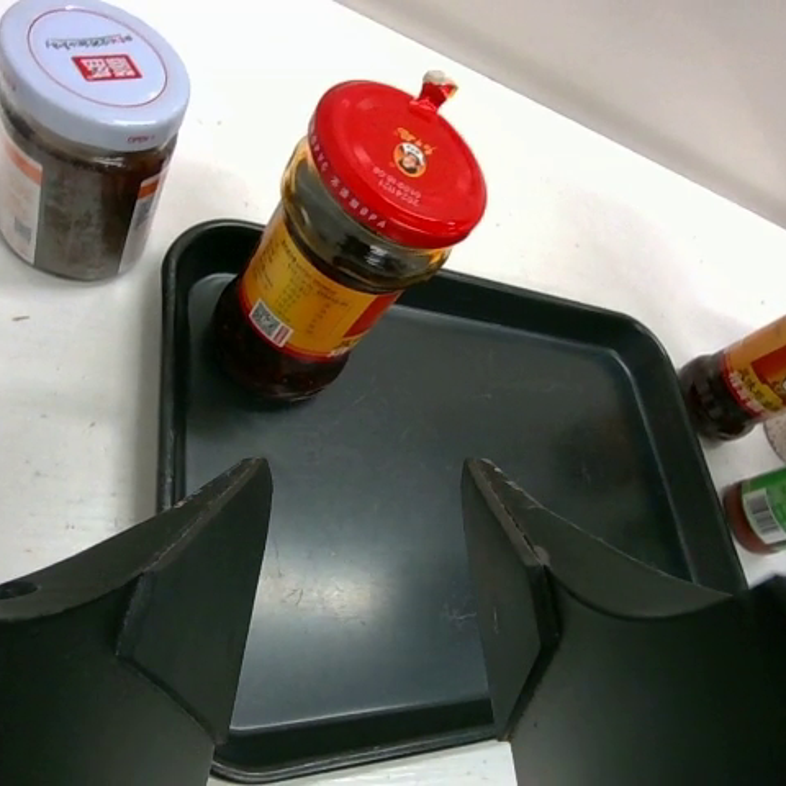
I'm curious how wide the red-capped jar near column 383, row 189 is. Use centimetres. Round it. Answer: 6 centimetres
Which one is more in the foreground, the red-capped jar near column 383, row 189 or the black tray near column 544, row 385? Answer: The red-capped jar
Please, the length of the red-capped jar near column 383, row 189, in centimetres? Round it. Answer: 15 centimetres
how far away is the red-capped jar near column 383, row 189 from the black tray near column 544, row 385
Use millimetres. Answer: 238 millimetres
